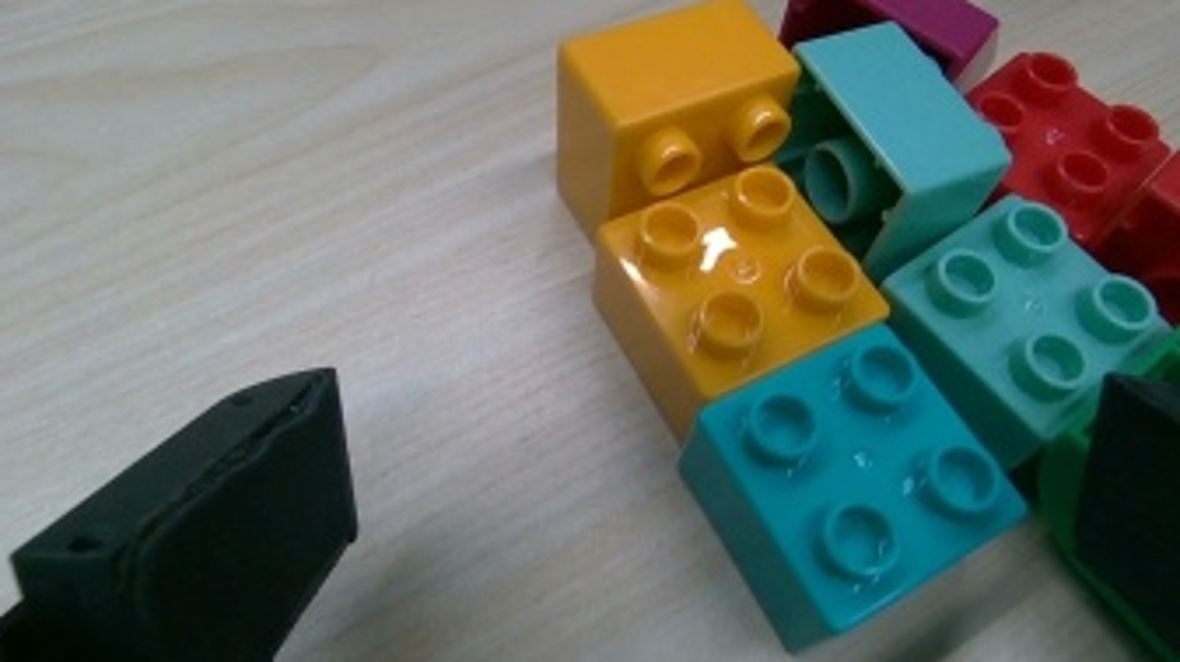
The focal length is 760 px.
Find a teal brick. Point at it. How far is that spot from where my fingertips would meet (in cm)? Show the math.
Where the fingertips would meet: at (708, 411), depth: about 11.4 cm
Teal brick: at (856, 474), depth: about 9.4 cm
Ahead = object depth - fingertip depth = 9.4 - 11.4 = -2.0 cm
Right of the fingertips: about 1.7 cm
Down from the fingertips: about 0.7 cm
Distance = sqrt(ahead^2 + right^2 + down^2) = sqrt((-2.0)^2 + 1.7^2 + 0.7^2) = 2.7 cm
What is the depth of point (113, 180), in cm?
13.0
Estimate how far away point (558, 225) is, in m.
0.134
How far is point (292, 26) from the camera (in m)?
0.152
